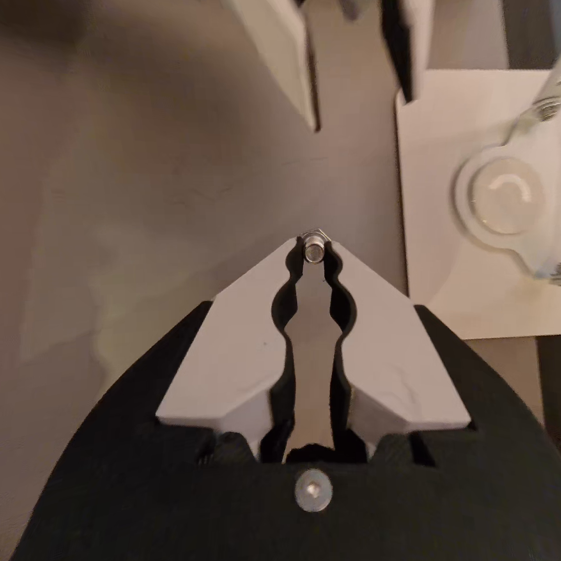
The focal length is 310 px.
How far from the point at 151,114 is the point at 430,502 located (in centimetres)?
30.2

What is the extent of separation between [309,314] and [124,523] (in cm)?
20.4

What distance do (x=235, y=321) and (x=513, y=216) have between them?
0.26 metres

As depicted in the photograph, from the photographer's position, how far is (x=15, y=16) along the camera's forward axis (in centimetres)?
27.3

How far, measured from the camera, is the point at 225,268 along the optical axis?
25.3cm

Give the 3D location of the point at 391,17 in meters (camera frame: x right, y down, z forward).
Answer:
(0.039, -0.090, 0.102)

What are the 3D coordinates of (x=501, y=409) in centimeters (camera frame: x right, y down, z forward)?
(4.7, 2.7, 6.2)

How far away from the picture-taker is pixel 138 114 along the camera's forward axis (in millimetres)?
264

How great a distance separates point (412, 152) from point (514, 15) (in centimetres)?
16.6

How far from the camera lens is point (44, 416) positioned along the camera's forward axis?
25.0 centimetres

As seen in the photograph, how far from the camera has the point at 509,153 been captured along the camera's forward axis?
0.24 m

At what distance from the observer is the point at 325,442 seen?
239 mm

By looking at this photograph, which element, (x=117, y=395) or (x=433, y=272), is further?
(x=433, y=272)

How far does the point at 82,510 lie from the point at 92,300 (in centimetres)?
22.9

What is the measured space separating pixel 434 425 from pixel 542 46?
36.8cm

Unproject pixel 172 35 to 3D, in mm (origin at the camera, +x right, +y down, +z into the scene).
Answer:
(-88, -203, 268)

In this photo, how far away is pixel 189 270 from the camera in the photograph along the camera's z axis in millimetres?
254

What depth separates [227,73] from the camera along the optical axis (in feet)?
0.86

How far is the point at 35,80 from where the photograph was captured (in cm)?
26.9
